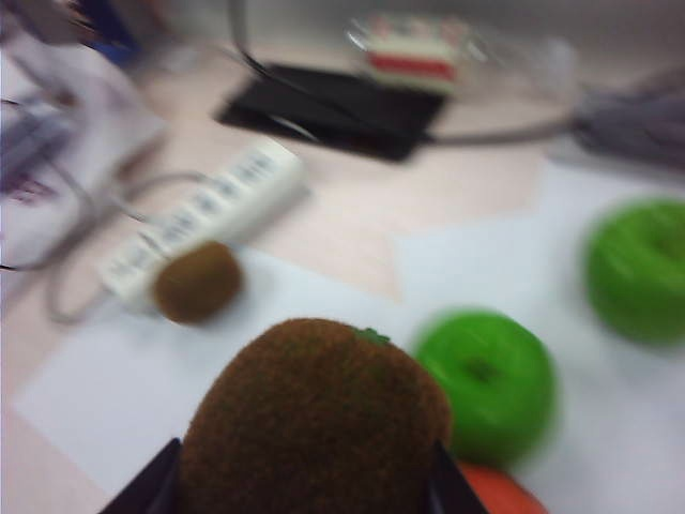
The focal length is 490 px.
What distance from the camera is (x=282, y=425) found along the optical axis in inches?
3.44

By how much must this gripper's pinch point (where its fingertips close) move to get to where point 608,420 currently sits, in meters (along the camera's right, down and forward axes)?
(0.157, 0.057, 0.183)

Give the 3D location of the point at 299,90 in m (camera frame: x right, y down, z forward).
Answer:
(-0.056, -0.185, 0.548)

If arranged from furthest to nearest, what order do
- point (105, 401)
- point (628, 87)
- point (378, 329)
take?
point (628, 87) > point (105, 401) > point (378, 329)

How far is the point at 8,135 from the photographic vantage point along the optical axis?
528 millimetres

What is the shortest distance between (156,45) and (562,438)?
743 millimetres

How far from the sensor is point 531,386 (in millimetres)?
236

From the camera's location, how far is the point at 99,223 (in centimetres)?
52.0

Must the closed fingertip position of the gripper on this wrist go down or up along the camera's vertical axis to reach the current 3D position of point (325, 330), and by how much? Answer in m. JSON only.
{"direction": "up", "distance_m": 0.021}

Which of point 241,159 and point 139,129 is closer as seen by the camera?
point 241,159

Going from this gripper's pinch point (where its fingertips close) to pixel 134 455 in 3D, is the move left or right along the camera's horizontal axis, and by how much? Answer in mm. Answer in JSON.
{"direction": "left", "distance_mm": 143}

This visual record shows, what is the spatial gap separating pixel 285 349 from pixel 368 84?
1.542 ft

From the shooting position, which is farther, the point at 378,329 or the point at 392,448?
the point at 378,329

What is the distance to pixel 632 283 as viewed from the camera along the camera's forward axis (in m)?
0.258

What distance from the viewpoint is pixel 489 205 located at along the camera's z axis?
394 mm

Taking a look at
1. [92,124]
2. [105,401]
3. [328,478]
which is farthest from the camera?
[92,124]

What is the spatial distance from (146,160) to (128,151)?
0.037 m

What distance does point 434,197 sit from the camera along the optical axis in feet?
1.363

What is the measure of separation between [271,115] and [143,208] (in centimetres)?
17.0

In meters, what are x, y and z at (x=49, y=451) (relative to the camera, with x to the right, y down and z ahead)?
(-0.225, 0.148, 0.367)

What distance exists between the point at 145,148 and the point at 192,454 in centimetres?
56.2

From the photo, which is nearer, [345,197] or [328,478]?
[328,478]

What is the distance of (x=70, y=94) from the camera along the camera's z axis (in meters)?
0.602

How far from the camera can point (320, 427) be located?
0.087 metres

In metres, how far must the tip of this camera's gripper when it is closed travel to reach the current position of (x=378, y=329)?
0.261

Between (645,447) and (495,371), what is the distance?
4.15 inches

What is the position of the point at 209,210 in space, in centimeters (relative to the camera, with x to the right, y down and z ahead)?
(-12.3, -4.0, 43.0)
